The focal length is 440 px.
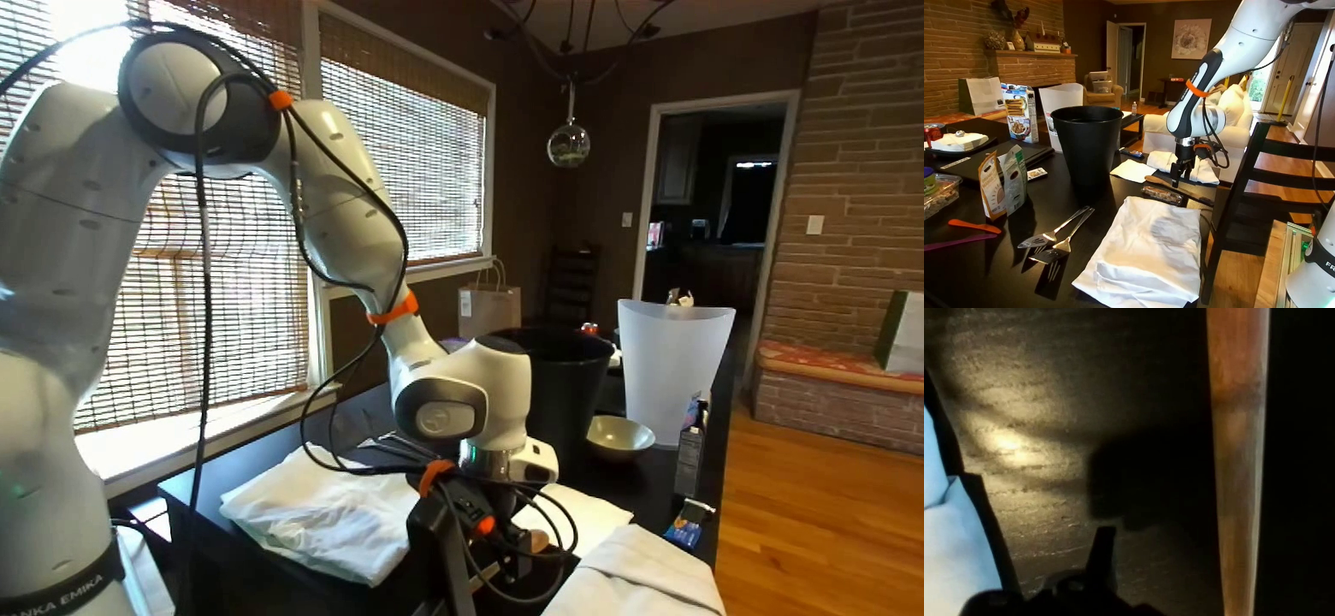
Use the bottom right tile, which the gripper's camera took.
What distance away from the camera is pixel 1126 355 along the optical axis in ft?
0.550

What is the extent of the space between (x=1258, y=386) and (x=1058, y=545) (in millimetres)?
105

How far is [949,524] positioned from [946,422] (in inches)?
1.55

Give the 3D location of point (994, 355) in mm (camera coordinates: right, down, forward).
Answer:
(-50, -40, 168)

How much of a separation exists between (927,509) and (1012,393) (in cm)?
5.3

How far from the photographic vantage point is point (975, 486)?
7.17 inches

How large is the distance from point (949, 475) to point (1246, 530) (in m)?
0.125

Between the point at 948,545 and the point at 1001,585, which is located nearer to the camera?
the point at 948,545

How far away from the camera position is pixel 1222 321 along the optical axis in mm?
162

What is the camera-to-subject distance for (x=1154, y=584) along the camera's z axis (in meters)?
0.193

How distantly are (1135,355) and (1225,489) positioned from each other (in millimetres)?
65

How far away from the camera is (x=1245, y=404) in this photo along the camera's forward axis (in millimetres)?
170

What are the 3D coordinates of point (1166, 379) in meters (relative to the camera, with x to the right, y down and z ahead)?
(0.014, -0.032, 0.170)

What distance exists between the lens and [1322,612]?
0.638ft

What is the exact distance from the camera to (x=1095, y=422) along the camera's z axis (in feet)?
0.572

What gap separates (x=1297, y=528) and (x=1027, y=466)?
0.116m

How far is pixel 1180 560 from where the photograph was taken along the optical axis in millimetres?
189

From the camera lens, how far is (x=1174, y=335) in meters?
0.166

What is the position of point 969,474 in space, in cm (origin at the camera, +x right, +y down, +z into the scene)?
(-6.4, 0.5, 18.1)

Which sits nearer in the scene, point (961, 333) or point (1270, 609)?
point (961, 333)

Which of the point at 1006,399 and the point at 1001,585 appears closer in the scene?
the point at 1006,399
